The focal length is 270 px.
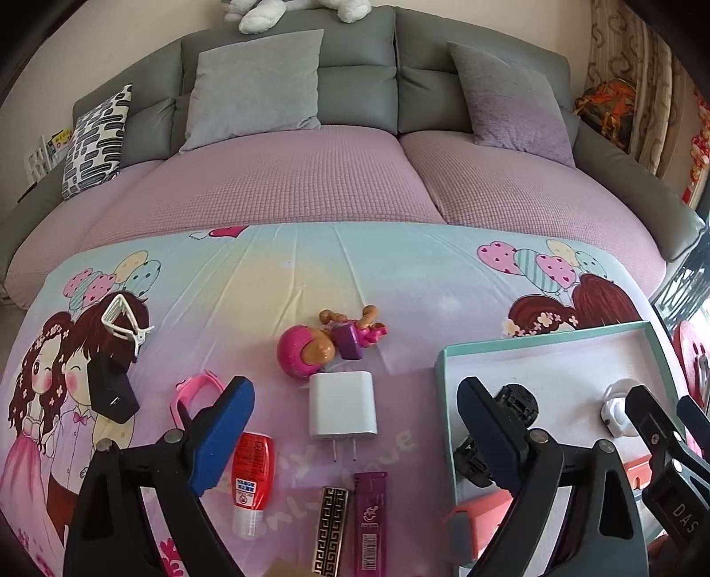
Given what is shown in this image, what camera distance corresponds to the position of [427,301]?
0.778ft

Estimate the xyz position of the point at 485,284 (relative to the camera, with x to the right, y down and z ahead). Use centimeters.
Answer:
(13.2, -2.1, 25.1)

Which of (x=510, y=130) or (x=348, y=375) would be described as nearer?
(x=348, y=375)

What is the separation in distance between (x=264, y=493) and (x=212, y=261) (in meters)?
0.239

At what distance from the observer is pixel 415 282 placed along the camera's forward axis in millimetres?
251

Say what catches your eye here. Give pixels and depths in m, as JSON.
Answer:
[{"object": "cartoon-print desk", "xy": [266, 275], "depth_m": 0.257}, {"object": "red bottle", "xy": [251, 480], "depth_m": 0.134}, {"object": "white charger", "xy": [343, 404], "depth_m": 0.161}]

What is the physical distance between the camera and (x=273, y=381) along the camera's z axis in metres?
0.193

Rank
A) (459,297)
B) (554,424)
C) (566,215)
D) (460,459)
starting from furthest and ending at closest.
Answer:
(566,215) → (459,297) → (554,424) → (460,459)

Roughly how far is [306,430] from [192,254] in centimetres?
24.3

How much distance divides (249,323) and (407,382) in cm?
13.9

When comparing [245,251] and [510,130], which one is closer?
[245,251]

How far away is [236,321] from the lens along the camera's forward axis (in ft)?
0.733

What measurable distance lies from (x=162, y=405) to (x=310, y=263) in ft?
0.633

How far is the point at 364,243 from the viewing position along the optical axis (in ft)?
0.945

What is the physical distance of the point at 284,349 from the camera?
0.174 meters

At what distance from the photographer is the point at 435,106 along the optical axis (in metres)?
0.642

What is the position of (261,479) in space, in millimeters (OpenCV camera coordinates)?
(-57, 108, 137)

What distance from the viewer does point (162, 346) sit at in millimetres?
204
